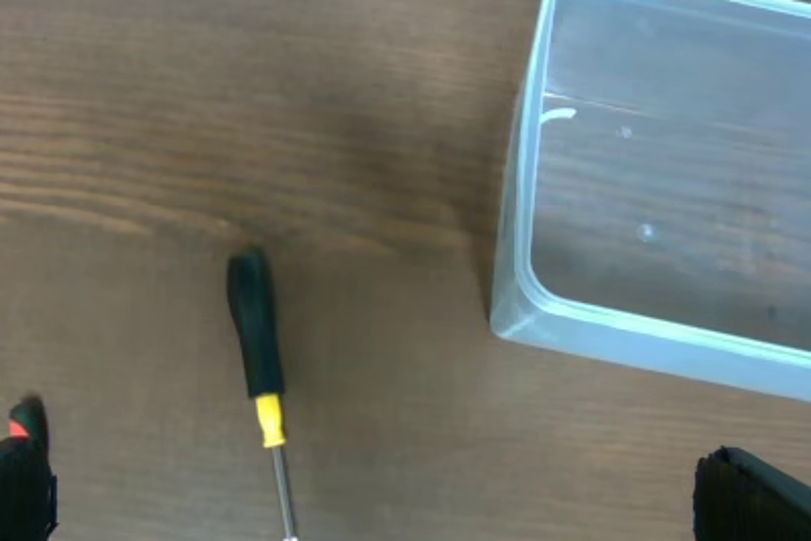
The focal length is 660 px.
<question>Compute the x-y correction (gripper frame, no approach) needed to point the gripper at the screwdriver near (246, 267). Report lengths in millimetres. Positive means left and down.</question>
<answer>[67, 89]</answer>
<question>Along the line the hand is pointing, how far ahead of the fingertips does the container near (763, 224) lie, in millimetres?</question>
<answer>284</answer>
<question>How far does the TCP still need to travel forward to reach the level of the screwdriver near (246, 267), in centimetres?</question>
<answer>23.4</answer>
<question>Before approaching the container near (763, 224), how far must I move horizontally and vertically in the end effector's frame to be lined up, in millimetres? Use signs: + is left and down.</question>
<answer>[-229, 87]</answer>
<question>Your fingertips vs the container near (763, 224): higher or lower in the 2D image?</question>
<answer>lower</answer>
